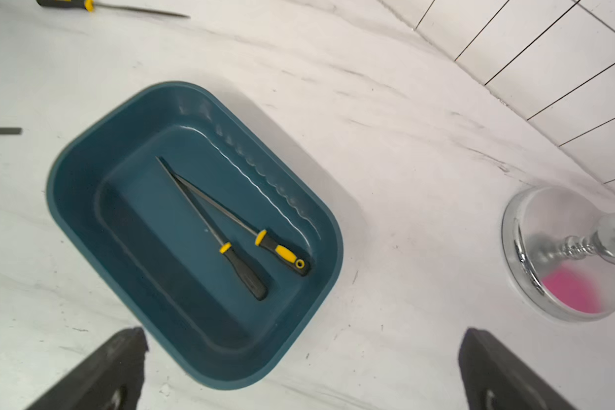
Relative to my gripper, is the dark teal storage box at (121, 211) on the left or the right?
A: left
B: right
A
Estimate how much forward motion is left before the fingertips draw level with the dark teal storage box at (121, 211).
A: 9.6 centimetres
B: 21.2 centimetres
B
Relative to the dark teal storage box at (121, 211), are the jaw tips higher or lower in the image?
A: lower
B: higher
A
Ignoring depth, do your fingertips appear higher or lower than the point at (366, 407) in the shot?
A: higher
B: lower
A
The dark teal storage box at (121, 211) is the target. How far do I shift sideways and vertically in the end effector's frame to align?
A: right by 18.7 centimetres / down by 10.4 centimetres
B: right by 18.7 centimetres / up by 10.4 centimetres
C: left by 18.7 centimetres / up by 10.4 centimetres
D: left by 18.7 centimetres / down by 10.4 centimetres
D
